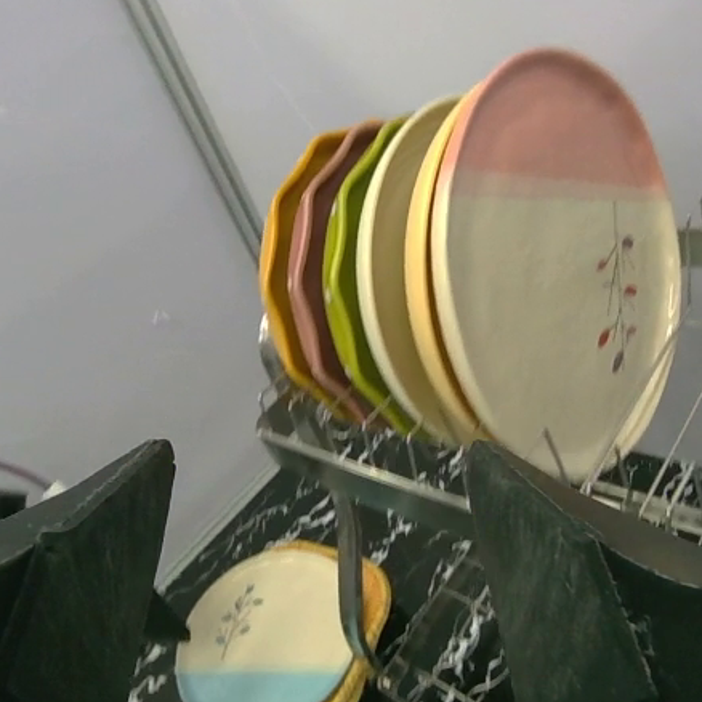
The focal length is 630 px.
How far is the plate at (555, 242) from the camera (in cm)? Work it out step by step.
Physical size: about 20.1 cm
Opposite edges: (544, 50), (566, 474)
Size in the image = sqrt((566 - 544)^2 + (474 - 50)^2) = 425 px
Depth = focal length * physical size / size in the image = 630 * 20.1 / 425 = 29.8 cm
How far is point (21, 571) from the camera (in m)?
0.078
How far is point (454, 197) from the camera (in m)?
0.254
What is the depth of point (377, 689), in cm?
62.2
